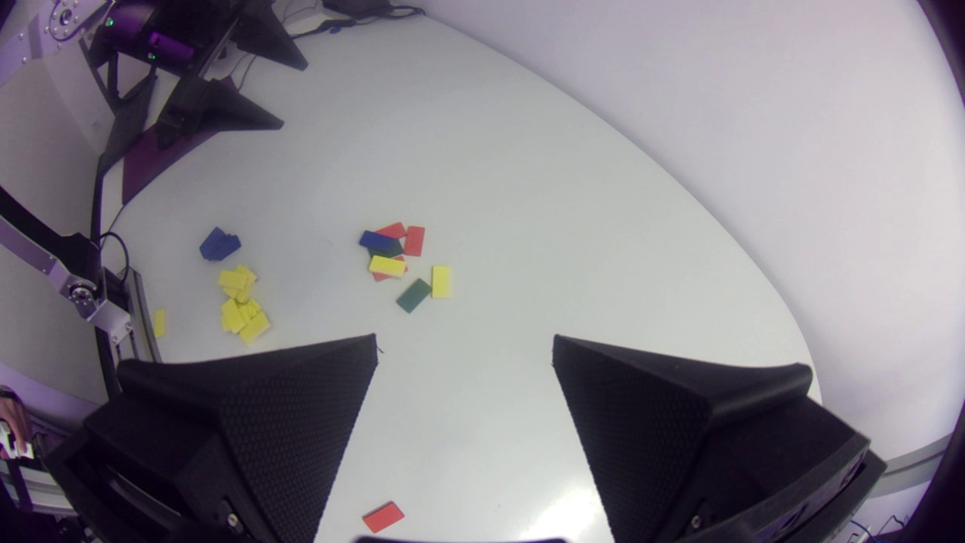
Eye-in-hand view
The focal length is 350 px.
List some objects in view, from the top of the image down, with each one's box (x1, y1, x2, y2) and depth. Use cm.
- red block: [403, 226, 425, 256], 44.0 cm
- blue block: [200, 228, 241, 262], 38.5 cm
- blue block: [359, 231, 398, 253], 43.2 cm
- yellow block: [369, 256, 406, 277], 41.4 cm
- yellow block: [431, 265, 452, 299], 42.1 cm
- yellow block: [218, 270, 247, 290], 35.7 cm
- dark green block: [397, 278, 431, 313], 41.0 cm
- yellow block: [221, 299, 246, 333], 34.3 cm
- yellow block: [238, 312, 271, 345], 35.5 cm
- red block: [363, 502, 404, 533], 27.9 cm

